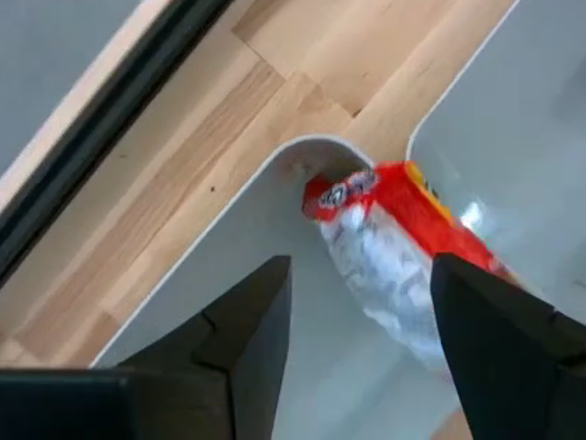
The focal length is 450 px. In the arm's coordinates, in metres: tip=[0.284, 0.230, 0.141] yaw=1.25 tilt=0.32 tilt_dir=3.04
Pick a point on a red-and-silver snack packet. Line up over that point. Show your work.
Red-and-silver snack packet: at (391, 238)
Spot straight below the gripper: (362, 252)
Error right in the image ≈ 0.008 m
Error up in the image ≈ 0.005 m
Image right, in the arm's axes = (cos(yaw), sin(yaw)) = (cos(1.25), sin(1.25)) = (0.315, 0.949)
Image up, in the arm's axes = (-sin(yaw), cos(yaw)) = (-0.949, 0.315)
Move = error right × image right + error up × image up = 0.008 × (0.315, 0.949) + 0.005 × (-0.949, 0.315) = (-0.002, 0.009) m
New position = tip + move = (0.284, 0.230) + (-0.002, 0.009) = (0.282, 0.239) m
Length of the move = √((-0.002)² + 0.009²) = 0.009 m
Lined up before moving (within 0.02 m)? 0.009 < 0.02, so yes
